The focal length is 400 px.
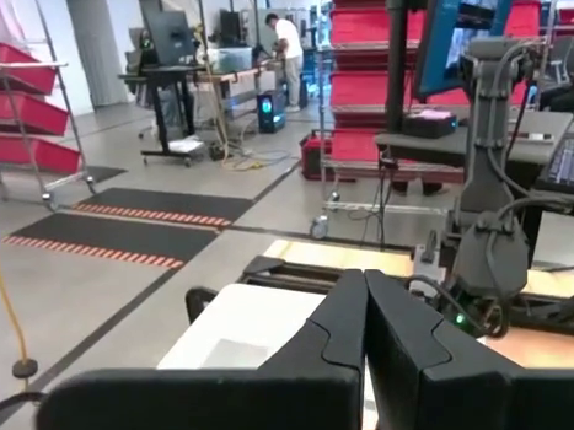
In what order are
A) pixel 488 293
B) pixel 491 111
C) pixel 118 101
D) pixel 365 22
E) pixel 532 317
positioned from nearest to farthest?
pixel 488 293, pixel 491 111, pixel 532 317, pixel 365 22, pixel 118 101

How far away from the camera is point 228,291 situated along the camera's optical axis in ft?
2.092

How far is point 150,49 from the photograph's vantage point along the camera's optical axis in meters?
3.941

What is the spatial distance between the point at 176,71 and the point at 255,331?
12.710ft

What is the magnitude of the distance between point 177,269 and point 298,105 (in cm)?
372.9

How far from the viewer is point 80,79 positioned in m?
5.601

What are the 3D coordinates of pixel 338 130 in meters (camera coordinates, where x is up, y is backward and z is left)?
(0.533, -2.510, -0.332)

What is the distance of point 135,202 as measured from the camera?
11.446 ft

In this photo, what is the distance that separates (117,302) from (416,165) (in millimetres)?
1850

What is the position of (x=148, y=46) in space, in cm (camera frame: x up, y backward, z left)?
(160.1, -392.6, 130.1)

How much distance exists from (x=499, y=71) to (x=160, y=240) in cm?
265.3

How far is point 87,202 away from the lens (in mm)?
3565

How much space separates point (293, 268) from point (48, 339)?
176.6 cm

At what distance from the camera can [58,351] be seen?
192.0 cm

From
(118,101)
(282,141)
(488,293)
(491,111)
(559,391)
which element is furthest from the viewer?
(118,101)

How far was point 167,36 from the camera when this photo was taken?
3947 millimetres

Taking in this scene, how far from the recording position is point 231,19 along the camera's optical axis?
5.007 metres

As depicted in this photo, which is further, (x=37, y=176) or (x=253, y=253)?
(x=37, y=176)

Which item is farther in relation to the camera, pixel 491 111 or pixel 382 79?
pixel 382 79

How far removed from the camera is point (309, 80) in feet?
18.231

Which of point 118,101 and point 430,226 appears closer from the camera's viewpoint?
point 430,226

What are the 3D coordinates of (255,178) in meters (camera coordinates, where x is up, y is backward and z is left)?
(0.340, -3.799, 0.287)

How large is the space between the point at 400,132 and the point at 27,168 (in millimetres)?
3394
